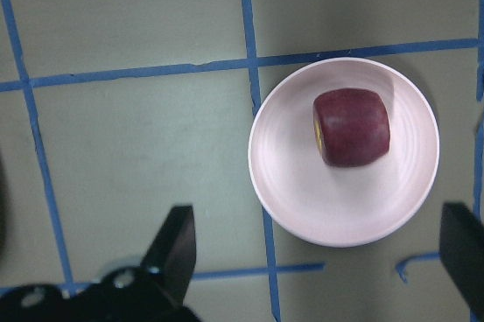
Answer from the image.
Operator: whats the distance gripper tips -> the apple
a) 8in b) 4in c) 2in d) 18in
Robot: a
